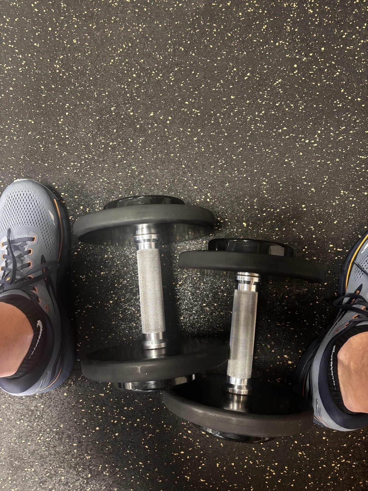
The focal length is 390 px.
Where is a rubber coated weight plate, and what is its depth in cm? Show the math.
Position in the image: (257, 405)
Endpoints: (163, 397), (311, 417)
Span in the image = √((311 − 163)² + (417 − 397)²) = 149 px
True span ≈ 18.8 cm
Distance from the camera = focal length × true span / span in the image = 390 × 18.8 / 149 = 49.2 cm
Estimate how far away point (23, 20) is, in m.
0.67
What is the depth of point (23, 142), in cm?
67.7
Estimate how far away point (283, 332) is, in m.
0.65
